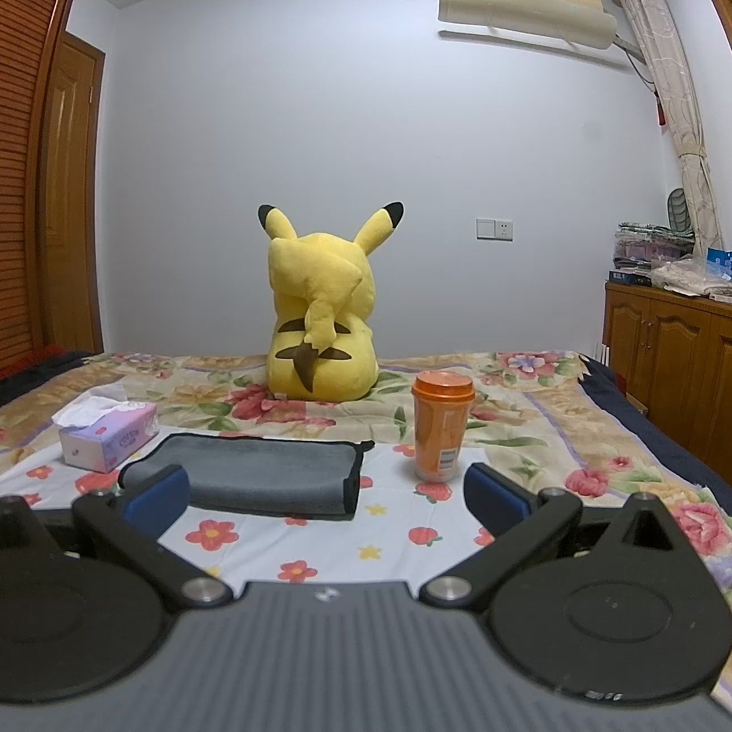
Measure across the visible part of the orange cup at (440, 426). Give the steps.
Physical size ≈ 6.8 cm
Edges: (414, 426), (466, 426)
Apparent size = 466 − 414 = 52 px
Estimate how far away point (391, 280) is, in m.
1.802
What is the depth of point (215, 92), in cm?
164.1
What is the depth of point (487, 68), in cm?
147.6
